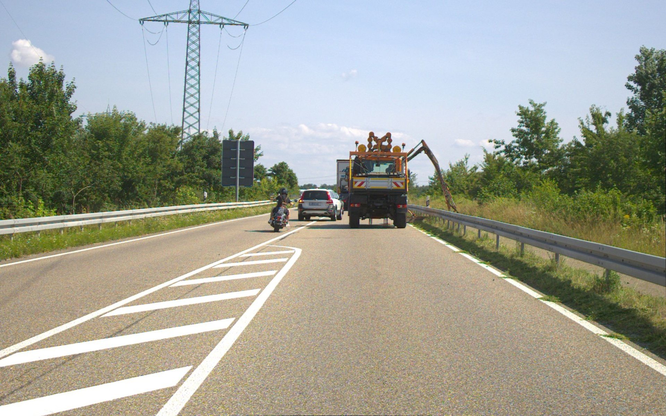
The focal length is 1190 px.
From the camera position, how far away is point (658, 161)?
143ft

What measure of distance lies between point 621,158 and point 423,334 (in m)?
44.0

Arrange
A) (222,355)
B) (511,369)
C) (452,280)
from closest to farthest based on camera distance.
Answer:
1. (511,369)
2. (222,355)
3. (452,280)

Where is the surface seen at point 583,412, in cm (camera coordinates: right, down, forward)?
(174, 142, 818)

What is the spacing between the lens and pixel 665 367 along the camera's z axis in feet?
33.3

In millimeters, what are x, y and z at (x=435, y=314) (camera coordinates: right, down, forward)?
(1256, 1319, 14215)

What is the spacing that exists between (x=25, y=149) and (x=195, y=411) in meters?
45.8

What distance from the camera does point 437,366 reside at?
1012cm

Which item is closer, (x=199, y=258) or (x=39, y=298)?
(x=39, y=298)

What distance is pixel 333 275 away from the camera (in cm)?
2009

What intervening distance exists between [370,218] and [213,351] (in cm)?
3480

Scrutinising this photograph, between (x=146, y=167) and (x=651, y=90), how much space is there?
28.6 metres

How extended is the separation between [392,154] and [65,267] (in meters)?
28.0

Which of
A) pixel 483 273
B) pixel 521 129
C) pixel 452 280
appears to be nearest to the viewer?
pixel 452 280

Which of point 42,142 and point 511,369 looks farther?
point 42,142

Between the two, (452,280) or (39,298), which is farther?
(452,280)

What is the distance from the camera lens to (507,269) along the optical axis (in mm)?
21828

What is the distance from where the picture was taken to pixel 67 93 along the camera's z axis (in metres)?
54.7

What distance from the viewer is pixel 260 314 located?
14.0 m

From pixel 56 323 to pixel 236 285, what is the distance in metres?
5.40

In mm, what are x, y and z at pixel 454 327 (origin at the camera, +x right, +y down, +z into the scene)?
(1356, 1345, 13054)

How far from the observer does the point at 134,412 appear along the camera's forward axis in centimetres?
806

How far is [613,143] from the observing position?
2129 inches
